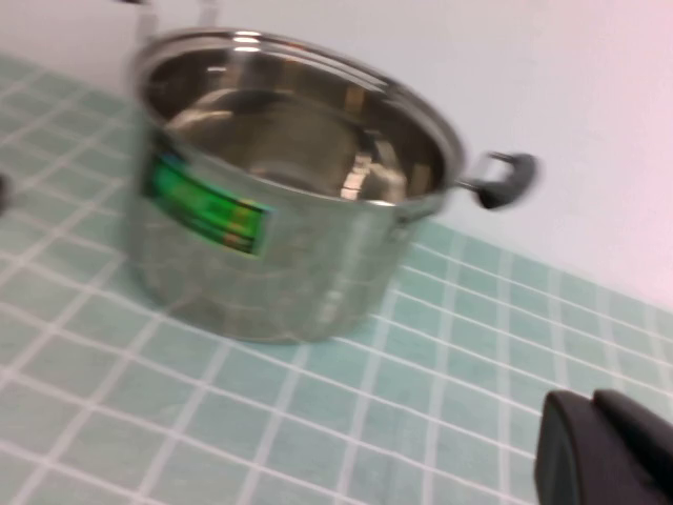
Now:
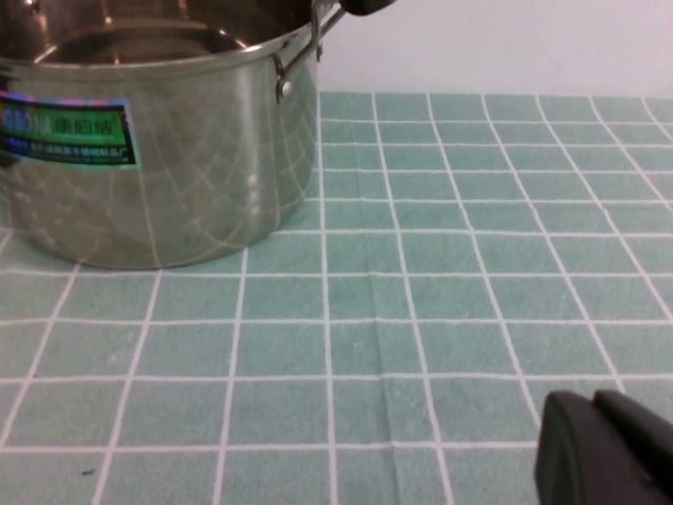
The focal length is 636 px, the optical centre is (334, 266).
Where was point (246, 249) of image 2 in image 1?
[305, 345]
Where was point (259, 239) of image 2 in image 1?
[318, 340]
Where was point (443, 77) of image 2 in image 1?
[524, 239]
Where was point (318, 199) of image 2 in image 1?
[379, 317]
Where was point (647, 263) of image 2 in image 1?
hidden
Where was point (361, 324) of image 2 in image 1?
[381, 458]
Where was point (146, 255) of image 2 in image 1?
[223, 323]
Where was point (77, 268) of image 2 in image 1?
[162, 310]
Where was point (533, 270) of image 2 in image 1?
hidden
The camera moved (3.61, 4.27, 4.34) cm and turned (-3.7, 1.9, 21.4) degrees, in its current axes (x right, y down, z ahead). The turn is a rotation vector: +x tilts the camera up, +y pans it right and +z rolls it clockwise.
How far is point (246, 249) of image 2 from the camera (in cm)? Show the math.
Match in image 1: (305, 345)
Lens distortion: small
With the camera's turn undone = (305, 345) rotated by (3.7, -1.9, -21.4) degrees = (308, 314)
Parallax in y = 314 - 249 = 65 px
Pixels from centre = 314 - 266 = 48 px
Depth = (focal length * move down - pixels from centre * move ahead) / parallax = (636 * 4.27 - 48 * 4.34) / 65 = (2715.72 - 208.32) / 65 = 2507.4 / 65 = 38.6 cm
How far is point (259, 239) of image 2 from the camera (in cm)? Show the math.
Match in image 1: (318, 340)
Lens distortion: small
With the camera's turn undone = (318, 340) rotated by (3.7, -1.9, -21.4) degrees = (318, 304)
Parallax in y = 304 - 239 = 65 px
Pixels from centre = 304 - 266 = 38 px
Depth = (focal length * move down - pixels from centre * move ahead) / parallax = (636 * 4.27 - 38 * 4.34) / 65 = (2715.72 - 164.92) / 65 = 2550.8 / 65 = 39.2 cm
